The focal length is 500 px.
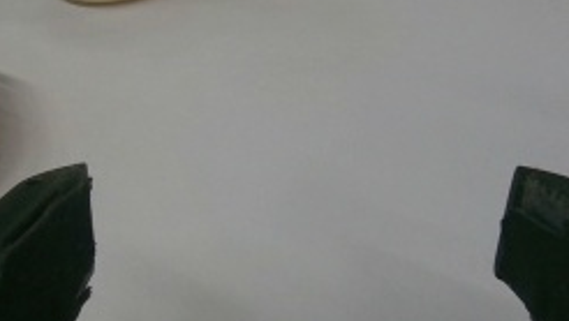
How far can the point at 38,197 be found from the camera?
0.074 m

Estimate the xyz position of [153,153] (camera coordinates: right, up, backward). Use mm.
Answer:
(-58, 3, -219)

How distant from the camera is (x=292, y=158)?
8.46 inches

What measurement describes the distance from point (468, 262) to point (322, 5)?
190 mm

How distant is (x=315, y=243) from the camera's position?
0.183 metres

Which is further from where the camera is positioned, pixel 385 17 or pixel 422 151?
pixel 385 17

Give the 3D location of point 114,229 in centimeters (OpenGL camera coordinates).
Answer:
(-6.6, -2.7, -18.9)

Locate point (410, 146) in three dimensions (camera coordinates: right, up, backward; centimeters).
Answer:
(5.3, 0.6, -21.7)

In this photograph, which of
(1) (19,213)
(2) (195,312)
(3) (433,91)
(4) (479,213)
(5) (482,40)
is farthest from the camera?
(5) (482,40)

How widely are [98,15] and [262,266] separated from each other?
0.220 meters

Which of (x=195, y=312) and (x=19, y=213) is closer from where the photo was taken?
(x=19, y=213)

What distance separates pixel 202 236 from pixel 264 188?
33 millimetres

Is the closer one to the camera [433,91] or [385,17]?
[433,91]

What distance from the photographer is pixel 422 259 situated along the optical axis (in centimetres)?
17.7

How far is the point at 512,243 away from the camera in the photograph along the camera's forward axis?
0.297ft

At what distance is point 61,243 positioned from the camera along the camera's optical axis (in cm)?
7.5

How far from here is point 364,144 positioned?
220 millimetres

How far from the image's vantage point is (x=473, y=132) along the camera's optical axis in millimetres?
222

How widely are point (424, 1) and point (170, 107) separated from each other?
16.8cm

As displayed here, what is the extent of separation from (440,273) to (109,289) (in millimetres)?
113

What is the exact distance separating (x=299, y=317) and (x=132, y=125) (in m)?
0.124

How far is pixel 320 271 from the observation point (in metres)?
0.174

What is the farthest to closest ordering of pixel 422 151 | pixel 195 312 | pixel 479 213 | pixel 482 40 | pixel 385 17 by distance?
pixel 385 17 > pixel 482 40 > pixel 422 151 > pixel 479 213 > pixel 195 312
